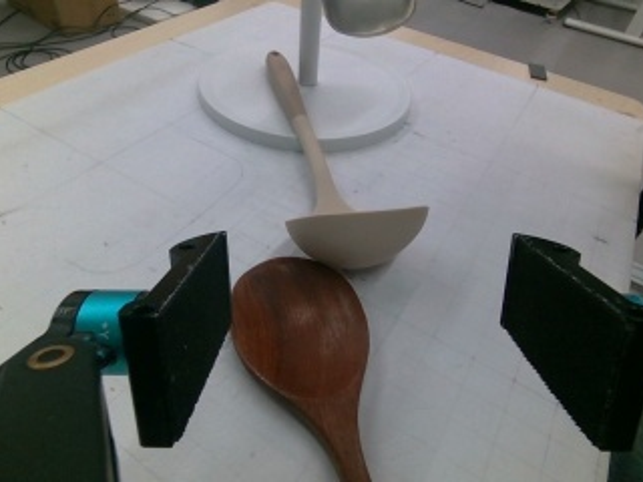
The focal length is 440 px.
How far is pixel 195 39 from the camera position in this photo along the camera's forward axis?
19.89 inches

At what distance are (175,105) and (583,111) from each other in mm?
424

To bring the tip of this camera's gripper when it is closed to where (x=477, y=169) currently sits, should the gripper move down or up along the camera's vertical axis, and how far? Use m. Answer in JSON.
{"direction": "up", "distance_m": 0.069}

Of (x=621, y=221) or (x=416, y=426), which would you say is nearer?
(x=416, y=426)

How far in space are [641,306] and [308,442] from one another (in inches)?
6.66

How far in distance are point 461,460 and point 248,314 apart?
12.9 cm

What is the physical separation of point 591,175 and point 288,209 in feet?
0.90

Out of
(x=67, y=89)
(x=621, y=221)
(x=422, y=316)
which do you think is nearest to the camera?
(x=422, y=316)

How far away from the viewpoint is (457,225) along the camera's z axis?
0.32 metres

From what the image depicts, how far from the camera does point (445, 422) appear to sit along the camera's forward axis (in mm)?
218

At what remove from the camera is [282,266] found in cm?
26.2

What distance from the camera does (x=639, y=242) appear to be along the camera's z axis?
4.181 ft

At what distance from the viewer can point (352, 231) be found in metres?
0.24

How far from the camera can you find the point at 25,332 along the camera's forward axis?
0.23 meters

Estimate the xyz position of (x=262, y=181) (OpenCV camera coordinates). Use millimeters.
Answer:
(-45, -46, 336)

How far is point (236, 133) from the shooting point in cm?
37.5

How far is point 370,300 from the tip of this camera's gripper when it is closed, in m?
0.16

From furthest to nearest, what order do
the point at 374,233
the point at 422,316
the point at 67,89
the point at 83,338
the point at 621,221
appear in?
the point at 67,89, the point at 621,221, the point at 422,316, the point at 374,233, the point at 83,338

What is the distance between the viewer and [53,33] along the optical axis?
187.0 centimetres

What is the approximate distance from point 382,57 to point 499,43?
2.05 meters

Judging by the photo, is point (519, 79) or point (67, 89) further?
point (519, 79)

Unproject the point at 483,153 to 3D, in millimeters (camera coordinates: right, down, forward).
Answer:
(146, -79, 392)

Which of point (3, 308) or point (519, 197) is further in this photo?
point (519, 197)

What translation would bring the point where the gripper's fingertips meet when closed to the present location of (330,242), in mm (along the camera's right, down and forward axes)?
(-6, -7, 129)

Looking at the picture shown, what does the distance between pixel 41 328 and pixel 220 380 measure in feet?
0.34

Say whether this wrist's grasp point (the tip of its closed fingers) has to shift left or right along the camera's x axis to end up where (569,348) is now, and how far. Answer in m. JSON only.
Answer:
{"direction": "right", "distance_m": 0.037}

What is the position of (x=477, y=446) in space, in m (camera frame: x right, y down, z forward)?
(0.076, 0.100, 0.211)
